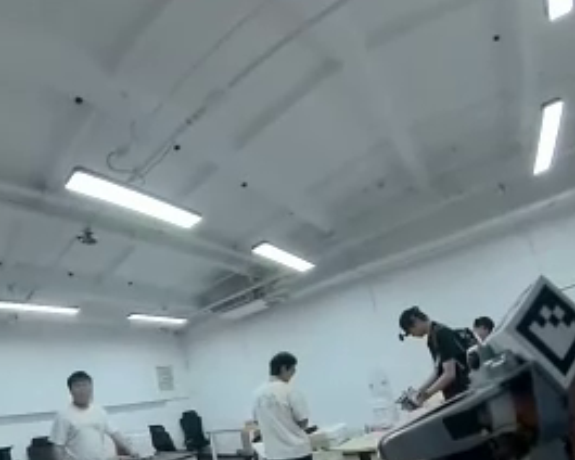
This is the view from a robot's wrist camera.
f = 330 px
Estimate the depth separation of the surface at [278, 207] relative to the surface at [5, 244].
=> ~162cm
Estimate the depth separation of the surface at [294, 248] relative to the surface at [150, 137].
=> ~286cm
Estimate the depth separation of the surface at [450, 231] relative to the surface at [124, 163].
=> ~165cm
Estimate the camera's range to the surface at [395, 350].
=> ~487cm
